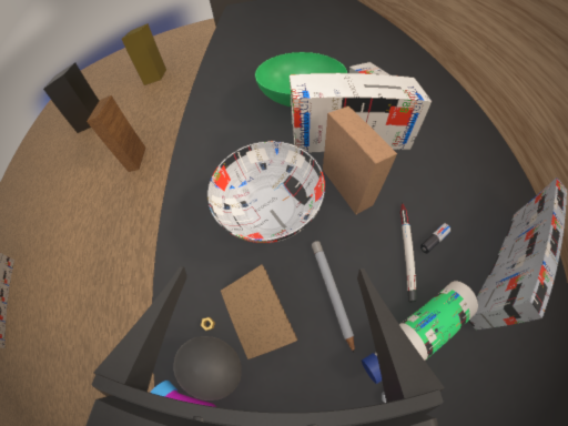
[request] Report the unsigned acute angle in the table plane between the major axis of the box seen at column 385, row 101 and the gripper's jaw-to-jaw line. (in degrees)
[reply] 3 deg
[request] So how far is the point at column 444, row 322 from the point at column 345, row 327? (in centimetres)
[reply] 10.2 cm
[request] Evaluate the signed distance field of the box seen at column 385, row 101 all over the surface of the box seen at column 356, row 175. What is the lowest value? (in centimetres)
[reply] 2.2 cm
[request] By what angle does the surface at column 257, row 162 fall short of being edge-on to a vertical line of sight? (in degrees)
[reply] 33 deg
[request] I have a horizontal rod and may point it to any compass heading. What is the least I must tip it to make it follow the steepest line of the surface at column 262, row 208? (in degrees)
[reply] 0 deg
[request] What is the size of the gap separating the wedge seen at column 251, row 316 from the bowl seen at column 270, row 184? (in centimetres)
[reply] 2.2 cm
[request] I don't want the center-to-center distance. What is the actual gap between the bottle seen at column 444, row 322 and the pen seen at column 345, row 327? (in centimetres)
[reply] 1.3 cm
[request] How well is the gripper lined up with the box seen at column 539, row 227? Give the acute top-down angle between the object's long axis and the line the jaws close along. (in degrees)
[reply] 40 deg
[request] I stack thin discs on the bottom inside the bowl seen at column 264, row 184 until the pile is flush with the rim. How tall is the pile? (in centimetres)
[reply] 5.1 cm
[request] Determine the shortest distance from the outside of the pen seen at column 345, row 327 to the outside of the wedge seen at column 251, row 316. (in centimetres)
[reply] 4.7 cm
